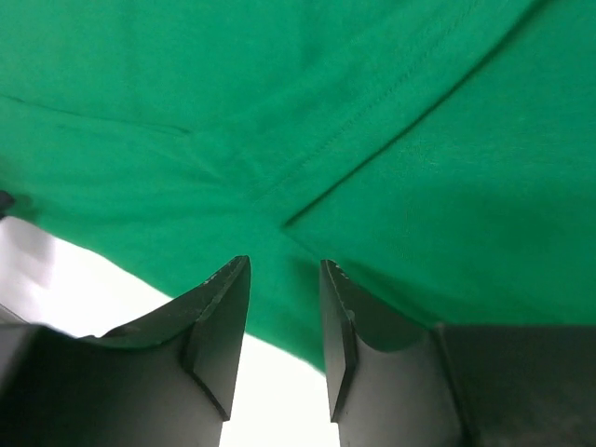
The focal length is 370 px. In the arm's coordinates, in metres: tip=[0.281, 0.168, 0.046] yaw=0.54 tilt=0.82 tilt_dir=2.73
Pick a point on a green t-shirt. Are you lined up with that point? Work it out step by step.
Green t-shirt: pixel (406, 142)
Going straight down, the gripper lands at: (320, 250)
Error right in the image ≈ 0.039 m
Error up in the image ≈ 0.051 m
Image right, in the arm's axes = (cos(yaw), sin(yaw)) = (cos(0.54), sin(0.54)) = (0.858, 0.514)
Image up, in the arm's axes = (-sin(yaw), cos(yaw)) = (-0.514, 0.858)
Move = error right × image right + error up × image up = 0.039 × (0.858, 0.514) + 0.051 × (-0.514, 0.858) = (0.007, 0.064) m
Target = tip + move = (0.281, 0.168) + (0.007, 0.064) = (0.288, 0.232) m
Length of the move = √(0.007² + 0.064²) = 0.064 m
Lined up (within 0.02 m)? 0.064 ≥ 0.02, so no
